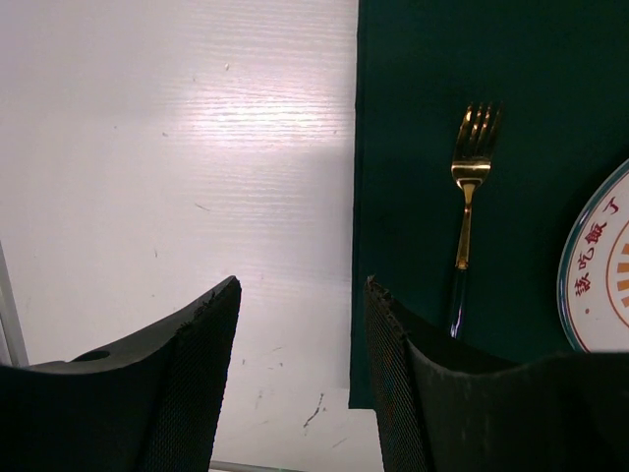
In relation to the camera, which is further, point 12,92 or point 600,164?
point 12,92

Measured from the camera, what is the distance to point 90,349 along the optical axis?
0.336 metres

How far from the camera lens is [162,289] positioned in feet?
1.016

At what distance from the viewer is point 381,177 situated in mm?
257

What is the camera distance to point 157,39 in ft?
0.828

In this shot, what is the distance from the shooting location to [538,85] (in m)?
0.232

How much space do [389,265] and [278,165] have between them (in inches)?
4.11

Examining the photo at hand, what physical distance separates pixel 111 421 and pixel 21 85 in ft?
1.016

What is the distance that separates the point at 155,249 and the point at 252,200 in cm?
8.9

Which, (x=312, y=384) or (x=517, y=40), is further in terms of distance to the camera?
(x=312, y=384)

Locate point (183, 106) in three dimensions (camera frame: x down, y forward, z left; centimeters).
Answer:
(-9.1, 26.4, 9.0)

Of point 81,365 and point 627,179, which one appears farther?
point 627,179

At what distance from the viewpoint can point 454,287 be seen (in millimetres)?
272

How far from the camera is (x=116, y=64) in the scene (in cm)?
26.0

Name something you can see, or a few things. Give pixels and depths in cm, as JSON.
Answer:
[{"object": "fork", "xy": [471, 188], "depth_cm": 25.2}]

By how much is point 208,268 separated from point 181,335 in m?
0.216

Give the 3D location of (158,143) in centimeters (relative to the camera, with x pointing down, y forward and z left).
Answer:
(-6.9, 27.4, 11.1)

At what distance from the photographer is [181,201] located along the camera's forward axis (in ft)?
0.935
